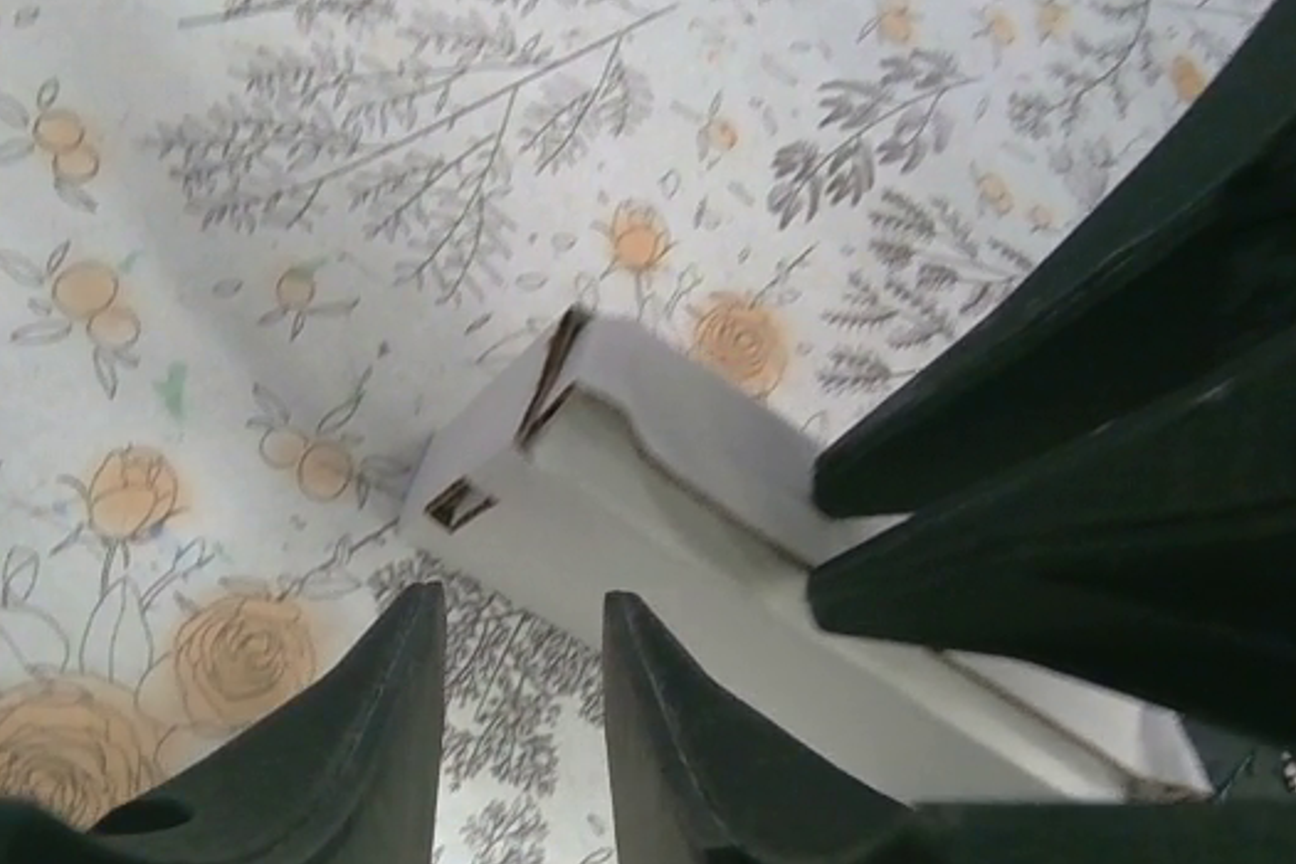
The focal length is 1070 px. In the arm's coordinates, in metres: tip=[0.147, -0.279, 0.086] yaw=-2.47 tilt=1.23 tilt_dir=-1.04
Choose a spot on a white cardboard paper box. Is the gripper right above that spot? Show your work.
White cardboard paper box: at (608, 480)
Spot straight below the gripper: (386, 686)
Gap right in the image ≈ 0.012 m
Gap up in the image ≈ 0.021 m
Image right, in the arm's axes = (cos(yaw), sin(yaw)) = (cos(-2.47), sin(-2.47)) = (-0.783, -0.622)
Image up, in the arm's axes = (-sin(yaw), cos(yaw)) = (0.622, -0.783)
Move = gap right × image right + gap up × image up = 0.012 × (-0.783, -0.622) + 0.021 × (0.622, -0.783) = (0.004, -0.024) m
Target = tip + move = (0.147, -0.279) + (0.004, -0.024) = (0.151, -0.303) m
Length of the move = √(0.004² + (-0.024)²) = 0.024 m
Lined up (within 0.02 m)? 0.024 ≥ 0.02, so no
